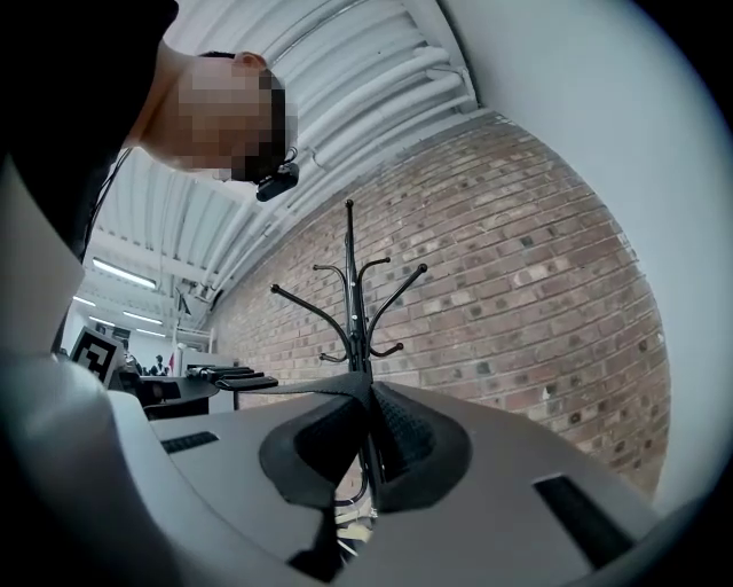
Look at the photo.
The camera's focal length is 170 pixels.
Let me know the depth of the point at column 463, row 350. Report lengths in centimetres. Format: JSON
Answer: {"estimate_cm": 49.6}
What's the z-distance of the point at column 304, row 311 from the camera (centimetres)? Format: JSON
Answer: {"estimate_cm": 98.6}
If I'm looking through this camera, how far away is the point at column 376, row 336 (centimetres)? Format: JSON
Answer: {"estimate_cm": 68.1}
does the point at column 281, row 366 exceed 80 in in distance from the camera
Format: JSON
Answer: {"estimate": false}
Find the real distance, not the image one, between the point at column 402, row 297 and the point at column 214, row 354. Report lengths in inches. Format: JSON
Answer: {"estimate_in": 68.8}
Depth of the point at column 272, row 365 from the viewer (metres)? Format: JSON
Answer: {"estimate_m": 1.044}
